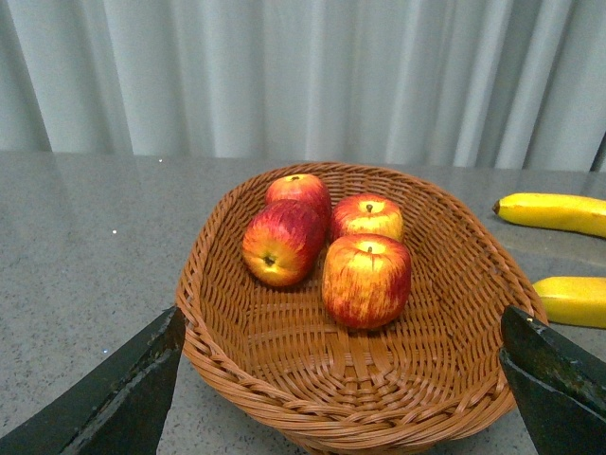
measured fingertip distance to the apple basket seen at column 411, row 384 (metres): 0.174
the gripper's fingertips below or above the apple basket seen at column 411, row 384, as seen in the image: above
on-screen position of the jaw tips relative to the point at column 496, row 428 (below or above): above
